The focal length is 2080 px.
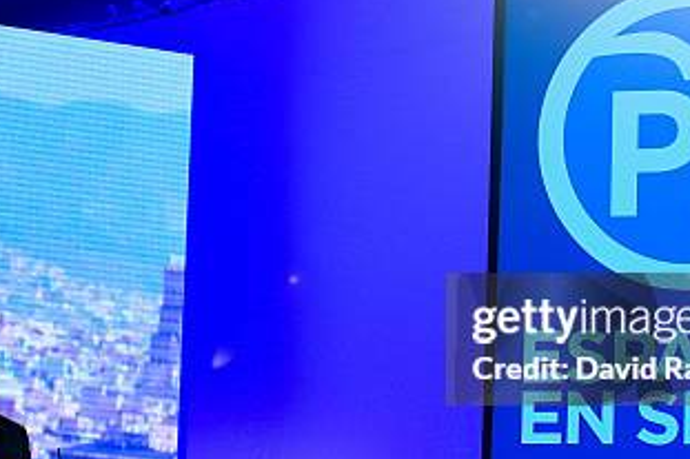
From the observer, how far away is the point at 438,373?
6.76m

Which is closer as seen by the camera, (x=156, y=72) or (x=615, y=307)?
(x=615, y=307)

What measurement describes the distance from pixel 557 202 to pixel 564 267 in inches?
7.9

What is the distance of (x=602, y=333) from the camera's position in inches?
248

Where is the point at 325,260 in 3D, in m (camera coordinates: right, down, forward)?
(-0.07, 0.11, 7.24)

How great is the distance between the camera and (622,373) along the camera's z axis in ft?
20.5

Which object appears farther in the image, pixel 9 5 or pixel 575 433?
pixel 9 5

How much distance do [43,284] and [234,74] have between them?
3.48 ft

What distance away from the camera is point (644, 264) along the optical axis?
20.6ft

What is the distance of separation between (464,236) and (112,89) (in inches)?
61.3

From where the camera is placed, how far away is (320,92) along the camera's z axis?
7339mm

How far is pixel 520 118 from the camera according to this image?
6497 millimetres

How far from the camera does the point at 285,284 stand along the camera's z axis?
7.36 meters

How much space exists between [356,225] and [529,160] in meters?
0.89

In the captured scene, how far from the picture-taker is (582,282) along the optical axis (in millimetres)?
6348

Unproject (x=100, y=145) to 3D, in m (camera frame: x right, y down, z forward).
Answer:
(-0.88, -0.30, 7.52)

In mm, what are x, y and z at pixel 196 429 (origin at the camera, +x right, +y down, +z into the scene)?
(-542, 728, 7608)

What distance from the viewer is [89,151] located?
7511 mm

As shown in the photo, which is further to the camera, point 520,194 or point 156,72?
point 156,72

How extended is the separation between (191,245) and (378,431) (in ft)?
4.01

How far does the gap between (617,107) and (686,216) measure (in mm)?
408
